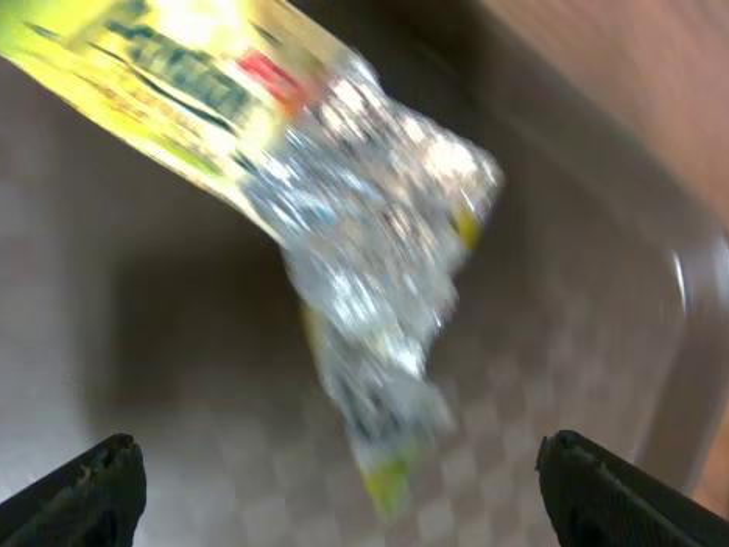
Which ways, and how much each, should the gripper shift so its fingertips land on the wrapper?
=> Left: 2.7cm; up: 6.1cm; forward: 6.2cm.
